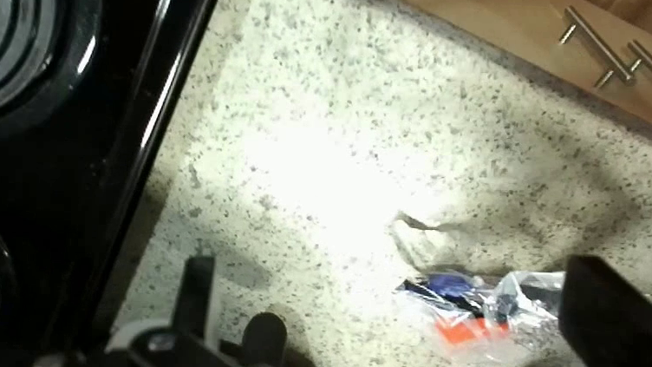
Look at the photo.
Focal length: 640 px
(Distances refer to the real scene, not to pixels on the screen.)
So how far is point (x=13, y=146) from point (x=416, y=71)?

about 26.5 centimeters

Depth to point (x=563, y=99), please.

about 43.6 centimeters

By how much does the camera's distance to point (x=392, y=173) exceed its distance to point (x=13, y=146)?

about 7.2 centimeters

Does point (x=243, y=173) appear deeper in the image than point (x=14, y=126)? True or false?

true

